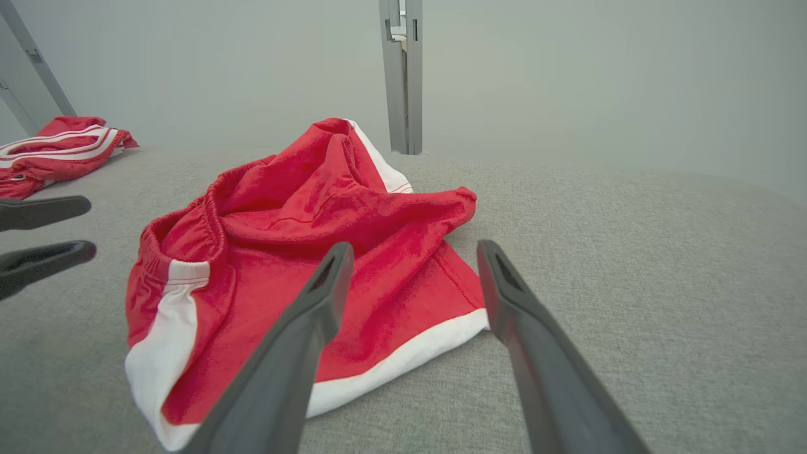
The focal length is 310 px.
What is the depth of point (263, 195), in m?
0.281
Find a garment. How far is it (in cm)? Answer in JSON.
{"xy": [328, 215], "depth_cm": 22.7}
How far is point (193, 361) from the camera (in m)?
0.171
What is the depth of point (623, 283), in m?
0.219
